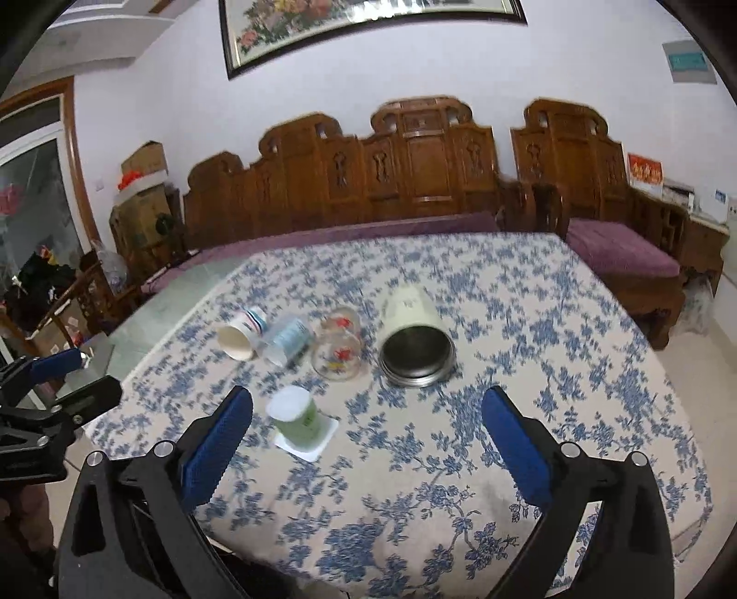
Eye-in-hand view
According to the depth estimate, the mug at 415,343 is 13.8 inches from the camera.
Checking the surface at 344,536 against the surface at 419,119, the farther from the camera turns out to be the surface at 419,119.
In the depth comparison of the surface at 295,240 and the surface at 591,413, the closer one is the surface at 591,413.
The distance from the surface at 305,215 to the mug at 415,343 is 55.1 inches.
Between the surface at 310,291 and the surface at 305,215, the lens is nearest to the surface at 310,291.
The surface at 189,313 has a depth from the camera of 25.6 inches.
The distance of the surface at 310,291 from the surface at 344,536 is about 19.7 inches.
